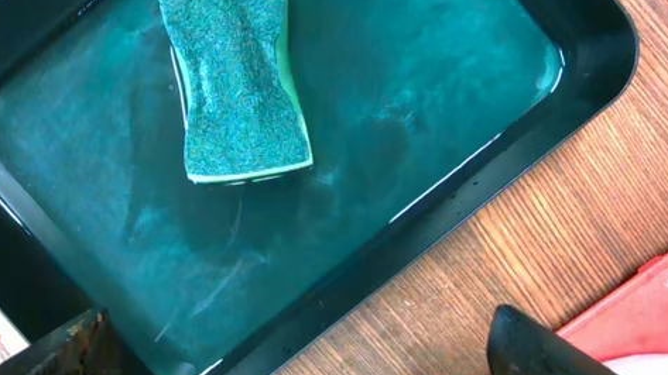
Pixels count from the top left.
Operator: Give me the range from the camera to the spot at x=585, y=288.
(a) 352mm (b) 238mm
Robot: b
Operator: Let me know how far beyond the spot at x=246, y=58 the spot at x=541, y=16 sits along the viewing direction.
(a) 29mm (b) 11mm (c) 18mm
Robot: a
Operator: the depth at the spot at x=300, y=185?
(a) 115mm (b) 426mm (c) 221mm (d) 60mm
Robot: c
Operator: the camera and the spot at x=500, y=57 less than 100mm apart?
(a) No (b) Yes
Robot: a
Operator: What's the depth to the spot at x=469, y=136?
(a) 98mm (b) 148mm (c) 223mm (d) 65mm
Robot: c
Operator: What's the depth of the spot at x=342, y=21 in this frame?
(a) 379mm (b) 69mm (c) 121mm (d) 214mm
Robot: d
Operator: Calculate the distance from the spot at x=541, y=16 to the spot at x=246, y=58.
(a) 498mm (b) 140mm (c) 264mm
Robot: b
